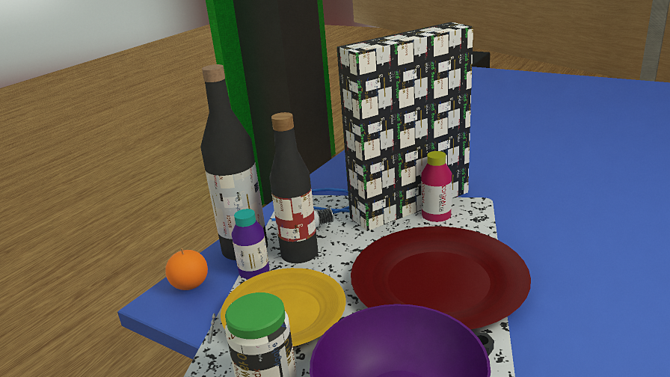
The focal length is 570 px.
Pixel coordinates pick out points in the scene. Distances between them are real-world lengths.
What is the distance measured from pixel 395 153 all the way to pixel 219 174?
28.4 cm

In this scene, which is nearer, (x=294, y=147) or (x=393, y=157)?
(x=294, y=147)

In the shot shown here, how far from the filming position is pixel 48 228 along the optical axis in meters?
2.515

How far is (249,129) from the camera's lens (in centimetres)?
237.0

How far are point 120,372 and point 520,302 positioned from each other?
4.424 ft

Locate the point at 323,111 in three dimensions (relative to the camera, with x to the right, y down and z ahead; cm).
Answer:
(-4.9, -32.5, 242.9)

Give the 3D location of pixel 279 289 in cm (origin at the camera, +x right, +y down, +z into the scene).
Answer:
(-8.0, 14.5, 82.4)

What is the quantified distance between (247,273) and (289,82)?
144.1cm

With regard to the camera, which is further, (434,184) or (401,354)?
(434,184)

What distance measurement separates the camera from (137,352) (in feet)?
5.773

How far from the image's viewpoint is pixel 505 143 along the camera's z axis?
48.30 inches

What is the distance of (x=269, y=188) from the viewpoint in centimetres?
248.9

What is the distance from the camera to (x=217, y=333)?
0.756 meters

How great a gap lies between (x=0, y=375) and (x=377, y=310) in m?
1.534

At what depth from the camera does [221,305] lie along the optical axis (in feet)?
2.656

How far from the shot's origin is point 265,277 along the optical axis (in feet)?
2.746

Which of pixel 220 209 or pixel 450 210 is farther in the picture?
pixel 450 210
